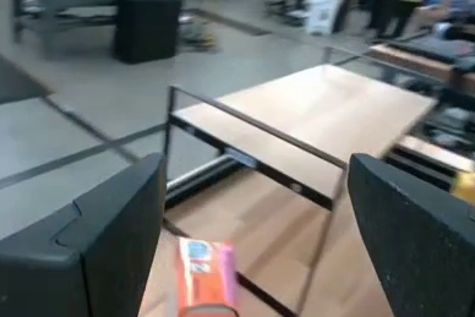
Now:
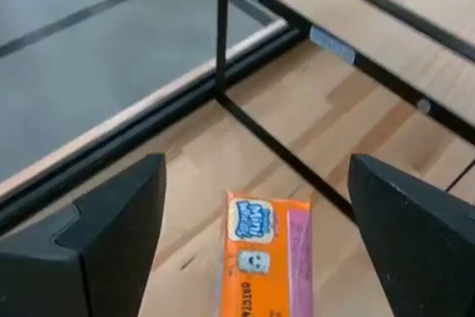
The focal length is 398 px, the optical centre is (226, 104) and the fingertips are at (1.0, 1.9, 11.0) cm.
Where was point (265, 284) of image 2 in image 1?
[208, 279]
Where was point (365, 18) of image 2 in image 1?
[262, 141]
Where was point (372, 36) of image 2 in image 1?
[267, 151]
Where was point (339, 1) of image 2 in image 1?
[247, 132]
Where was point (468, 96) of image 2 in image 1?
[320, 181]
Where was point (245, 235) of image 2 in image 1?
[193, 256]
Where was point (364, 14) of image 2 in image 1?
[261, 138]
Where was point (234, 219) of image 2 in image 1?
[185, 251]
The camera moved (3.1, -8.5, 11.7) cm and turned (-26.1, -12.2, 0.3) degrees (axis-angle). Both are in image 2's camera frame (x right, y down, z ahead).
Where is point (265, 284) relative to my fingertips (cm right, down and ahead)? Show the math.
Match in image 1: (208, 279)
Lens distortion: small
Corrected for the turn = (208, 279) rotated by (26.1, 12.2, -0.3) degrees = (293, 88)
Disparity in y = 88 - 284 = -196 px
Pixels from centre = 88 - 104 = -16 px
Depth = (focal length * move down - pixels from centre * move ahead) / disparity = (398 * (-8.5) - (-16) * 11.7) / (-196) = (-3383 - (-187.2)) / (-196) = -3195.8 / (-196) = 16.3 cm
Right of the camera = (x - centre x) * depth / focal length = (265 - 226) * 16.3 / 398 = 1.6 cm
Down from the camera = (y - centre y) * depth / focal length = (284 - 104) * 16.3 / 398 = 7.4 cm
Offset = (right, down, depth) - fingertips = (1.6, 7.4, 16.3) - (1.0, 1.9, 11.0) = (0.6, 5.5, 5.3) cm
Would the fingertips close on that exact spot? no
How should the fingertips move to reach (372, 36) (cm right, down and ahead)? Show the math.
Match in image 1: (267, 151)
Lens distortion: small
Corrected for the turn = (267, 151) rotated by (26.1, 12.2, -0.3) degrees = (362, -39)
Disparity in y = -39 - 36 = -75 px
Pixels from centre = -39 - 104 = -143 px
Depth = (focal length * move down - pixels from centre * move ahead) / disparity = (398 * (-8.5) - (-143) * 11.7) / (-75) = (-3383 - (-1673.1)) / (-75) = -1709.9 / (-75) = 22.8 cm
Right of the camera = (x - centre x) * depth / focal length = (372 - 226) * 22.8 / 398 = 8.4 cm
Down from the camera = (y - centre y) * depth / focal length = (36 - 104) * 22.8 / 398 = -3.9 cm
Offset = (right, down, depth) - fingertips = (8.4, -3.9, 22.8) - (1.0, 1.9, 11.0) = (7.4, -5.8, 11.8) cm
Would the fingertips close on that exact spot? no
